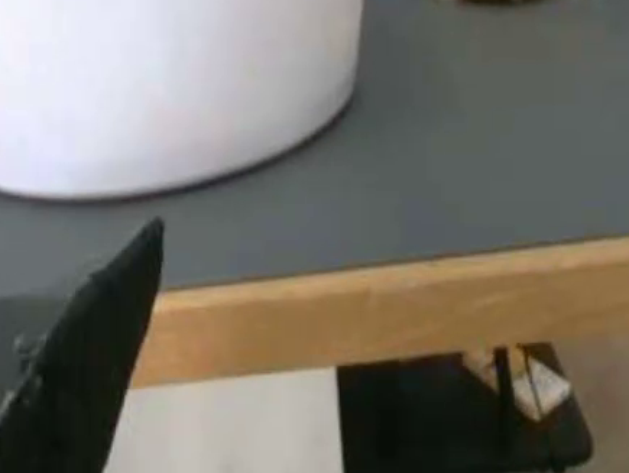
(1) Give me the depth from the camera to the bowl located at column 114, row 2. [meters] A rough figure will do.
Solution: Along the camera's viewing axis, the bowl located at column 114, row 2 is 0.25 meters out.
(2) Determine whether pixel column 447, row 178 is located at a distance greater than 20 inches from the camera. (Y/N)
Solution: N
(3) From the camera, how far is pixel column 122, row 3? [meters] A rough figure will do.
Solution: The z-distance from the camera to pixel column 122, row 3 is 0.26 meters.
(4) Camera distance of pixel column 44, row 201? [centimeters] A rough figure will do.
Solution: Measured from the camera, pixel column 44, row 201 is 30 centimeters away.
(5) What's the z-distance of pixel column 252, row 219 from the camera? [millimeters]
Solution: The camera sees pixel column 252, row 219 at a depth of 277 millimeters.
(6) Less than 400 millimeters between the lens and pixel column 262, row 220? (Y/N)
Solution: Y
